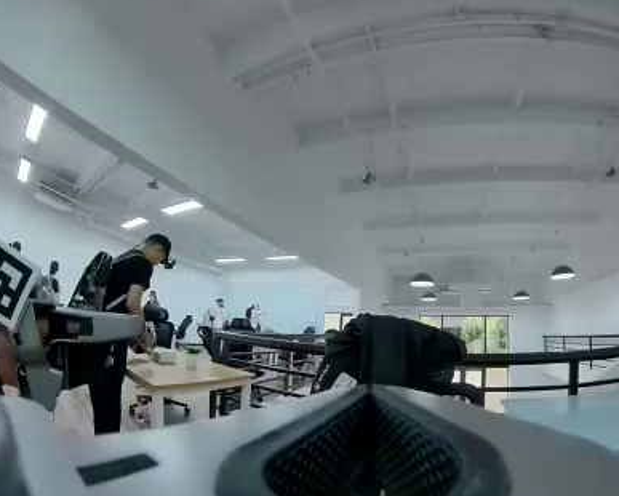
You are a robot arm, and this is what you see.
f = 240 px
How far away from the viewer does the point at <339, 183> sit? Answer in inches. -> 165.2
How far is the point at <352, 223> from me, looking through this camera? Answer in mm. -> 5023
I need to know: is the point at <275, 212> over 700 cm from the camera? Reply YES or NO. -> NO
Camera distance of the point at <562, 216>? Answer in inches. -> 124.9
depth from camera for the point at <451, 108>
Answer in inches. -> 87.0
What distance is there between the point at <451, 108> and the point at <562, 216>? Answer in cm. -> 372.2
